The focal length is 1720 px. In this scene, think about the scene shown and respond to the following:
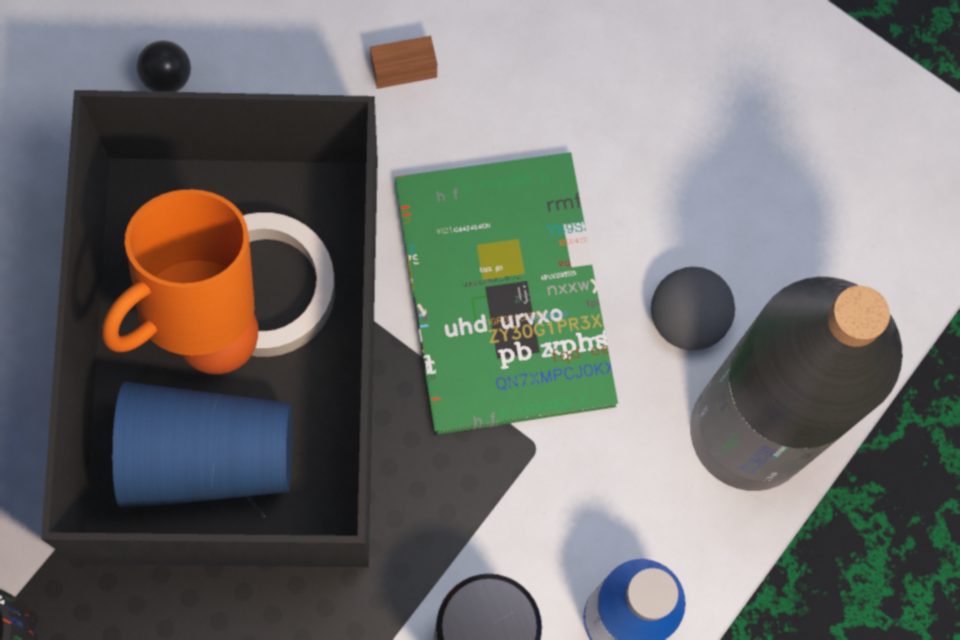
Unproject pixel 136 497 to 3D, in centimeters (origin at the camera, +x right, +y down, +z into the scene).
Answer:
(-22.6, 11.7, 113.1)

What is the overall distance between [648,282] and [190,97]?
354 mm

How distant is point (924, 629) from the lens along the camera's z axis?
1940 millimetres

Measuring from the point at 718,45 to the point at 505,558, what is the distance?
422 mm

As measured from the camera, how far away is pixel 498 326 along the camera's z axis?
4.011 feet

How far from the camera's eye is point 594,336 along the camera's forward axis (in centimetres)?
122.3

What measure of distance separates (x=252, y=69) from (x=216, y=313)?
26.2cm

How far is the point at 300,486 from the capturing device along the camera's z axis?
3.925ft

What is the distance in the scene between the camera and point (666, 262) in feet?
4.12

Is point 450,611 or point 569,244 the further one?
point 569,244

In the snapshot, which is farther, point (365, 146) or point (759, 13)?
point (759, 13)

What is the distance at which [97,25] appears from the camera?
1.29 meters

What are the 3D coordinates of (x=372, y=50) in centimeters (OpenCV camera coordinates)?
(-7.9, -19.8, 126.1)

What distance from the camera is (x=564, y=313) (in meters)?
1.23

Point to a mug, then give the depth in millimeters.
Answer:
[185, 254], 1155 millimeters

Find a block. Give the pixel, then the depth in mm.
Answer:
[403, 62], 1260 mm

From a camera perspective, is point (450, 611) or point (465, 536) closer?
point (450, 611)

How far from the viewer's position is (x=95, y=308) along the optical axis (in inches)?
47.59

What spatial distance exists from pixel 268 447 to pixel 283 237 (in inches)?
6.97
